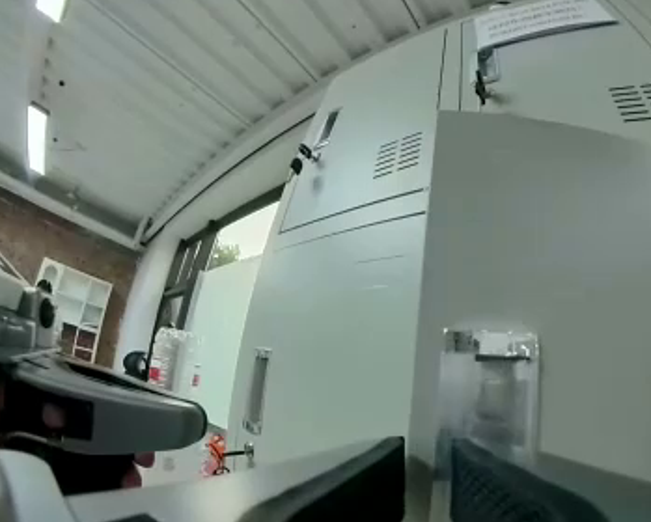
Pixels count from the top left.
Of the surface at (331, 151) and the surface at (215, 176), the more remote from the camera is the surface at (215, 176).
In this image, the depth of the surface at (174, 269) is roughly 3.47 metres.
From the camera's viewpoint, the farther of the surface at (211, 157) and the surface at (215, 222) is the surface at (215, 222).
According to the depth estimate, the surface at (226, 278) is 2.37 metres from the camera.
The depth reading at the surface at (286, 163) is 2.04 metres.
